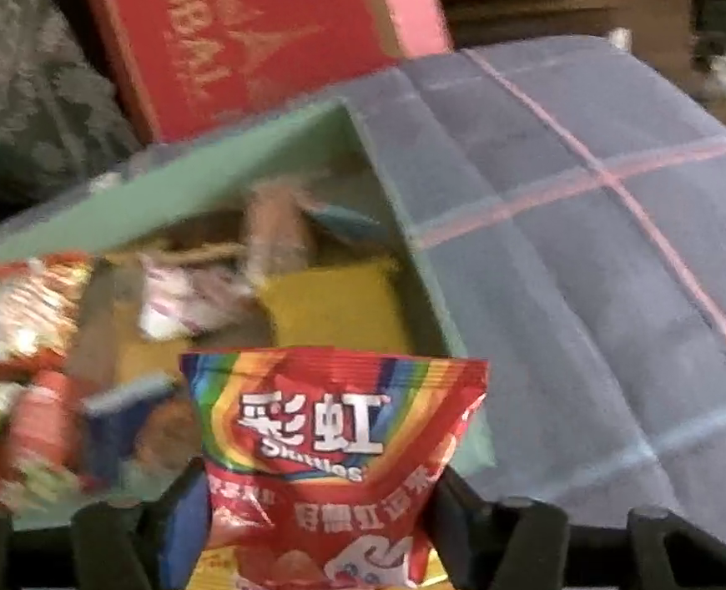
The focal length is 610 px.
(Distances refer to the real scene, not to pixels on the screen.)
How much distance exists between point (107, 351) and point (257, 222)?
0.401 ft

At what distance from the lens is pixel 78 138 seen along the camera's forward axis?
0.950m

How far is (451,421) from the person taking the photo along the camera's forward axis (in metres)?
0.129

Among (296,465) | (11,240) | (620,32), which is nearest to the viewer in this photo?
(296,465)

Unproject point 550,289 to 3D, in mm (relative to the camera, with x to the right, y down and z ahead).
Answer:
(92, -3, 297)

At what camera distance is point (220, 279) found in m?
0.350

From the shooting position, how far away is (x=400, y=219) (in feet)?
0.910

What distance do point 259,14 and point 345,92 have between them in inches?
5.39

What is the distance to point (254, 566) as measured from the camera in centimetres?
12.8

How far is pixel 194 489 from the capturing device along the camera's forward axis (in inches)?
4.65

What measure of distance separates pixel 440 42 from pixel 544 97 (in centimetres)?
18.5

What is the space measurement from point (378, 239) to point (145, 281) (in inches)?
5.44

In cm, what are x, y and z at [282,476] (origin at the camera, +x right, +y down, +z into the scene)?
(-1.7, 3.9, 12.9)

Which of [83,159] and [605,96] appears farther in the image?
[83,159]

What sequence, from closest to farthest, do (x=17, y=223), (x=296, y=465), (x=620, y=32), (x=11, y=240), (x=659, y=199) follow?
1. (x=296, y=465)
2. (x=659, y=199)
3. (x=11, y=240)
4. (x=17, y=223)
5. (x=620, y=32)

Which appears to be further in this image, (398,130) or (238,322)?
(398,130)

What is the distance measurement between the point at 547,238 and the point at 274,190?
0.160m

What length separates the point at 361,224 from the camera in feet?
1.048

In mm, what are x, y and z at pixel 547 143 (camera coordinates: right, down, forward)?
(119, -98, 382)

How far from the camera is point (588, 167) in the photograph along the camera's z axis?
35.3 centimetres

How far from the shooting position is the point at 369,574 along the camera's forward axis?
0.414 ft

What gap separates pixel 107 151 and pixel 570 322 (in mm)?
898

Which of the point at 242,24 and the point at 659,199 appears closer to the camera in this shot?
the point at 659,199
